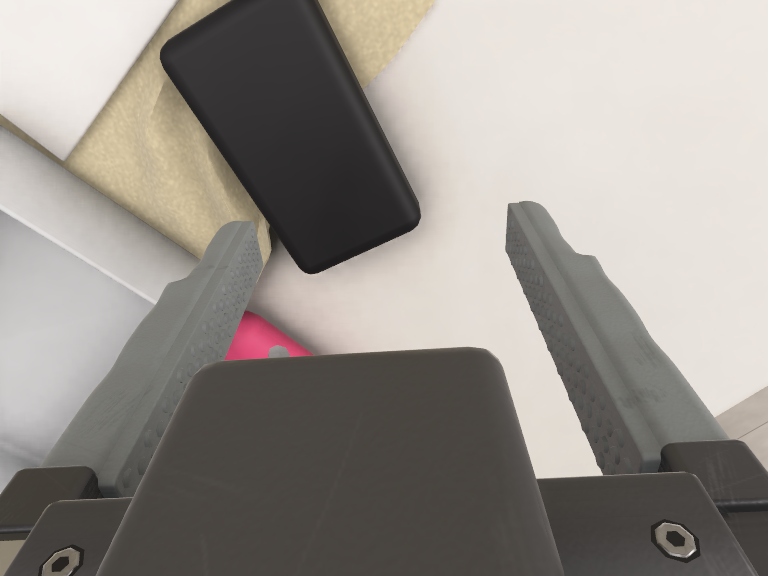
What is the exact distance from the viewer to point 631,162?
24.9cm

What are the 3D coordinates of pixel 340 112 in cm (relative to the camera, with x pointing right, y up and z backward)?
(-1.8, 7.3, -21.3)

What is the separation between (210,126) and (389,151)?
0.253 feet

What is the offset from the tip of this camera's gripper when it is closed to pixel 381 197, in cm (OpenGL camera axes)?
(0.0, 2.4, -6.5)

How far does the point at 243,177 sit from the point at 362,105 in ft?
0.203

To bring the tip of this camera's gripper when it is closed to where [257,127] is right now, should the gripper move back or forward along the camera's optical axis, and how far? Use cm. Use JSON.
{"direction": "forward", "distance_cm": 4.9}

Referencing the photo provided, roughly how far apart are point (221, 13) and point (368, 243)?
0.367 ft

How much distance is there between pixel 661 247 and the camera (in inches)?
10.74

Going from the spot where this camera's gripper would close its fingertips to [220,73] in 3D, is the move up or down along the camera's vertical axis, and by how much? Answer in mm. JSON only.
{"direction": "up", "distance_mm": 69}

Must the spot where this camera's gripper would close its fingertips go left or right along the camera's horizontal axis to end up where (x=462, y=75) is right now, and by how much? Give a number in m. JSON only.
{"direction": "right", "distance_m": 0.036}

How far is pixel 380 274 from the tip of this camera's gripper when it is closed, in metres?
0.115

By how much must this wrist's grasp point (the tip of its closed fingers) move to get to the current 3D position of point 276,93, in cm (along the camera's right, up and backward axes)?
(-4.3, 6.2, -4.2)

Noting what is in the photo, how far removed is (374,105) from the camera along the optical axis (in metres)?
0.236

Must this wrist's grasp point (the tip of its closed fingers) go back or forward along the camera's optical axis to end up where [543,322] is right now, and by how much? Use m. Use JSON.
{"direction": "back", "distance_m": 0.040}

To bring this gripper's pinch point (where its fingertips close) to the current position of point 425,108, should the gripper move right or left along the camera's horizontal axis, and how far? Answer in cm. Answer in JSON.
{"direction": "right", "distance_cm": 2.0}

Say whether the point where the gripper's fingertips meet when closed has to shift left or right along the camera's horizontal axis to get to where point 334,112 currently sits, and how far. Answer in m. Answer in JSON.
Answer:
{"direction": "left", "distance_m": 0.020}

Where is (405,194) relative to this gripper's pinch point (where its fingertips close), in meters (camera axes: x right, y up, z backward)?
(0.011, 0.026, -0.068)

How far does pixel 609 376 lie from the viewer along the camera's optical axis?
0.301 feet

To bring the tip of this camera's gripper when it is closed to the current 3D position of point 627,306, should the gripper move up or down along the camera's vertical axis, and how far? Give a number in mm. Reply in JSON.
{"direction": "down", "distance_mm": 21}

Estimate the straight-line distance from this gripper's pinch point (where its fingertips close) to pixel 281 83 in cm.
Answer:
8.7
